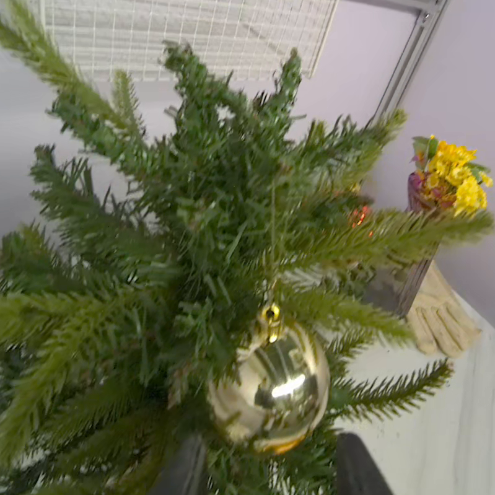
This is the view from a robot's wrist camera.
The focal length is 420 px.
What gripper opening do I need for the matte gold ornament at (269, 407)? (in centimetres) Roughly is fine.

Around 5 cm.

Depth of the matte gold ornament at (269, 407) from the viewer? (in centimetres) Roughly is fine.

Around 17 cm.

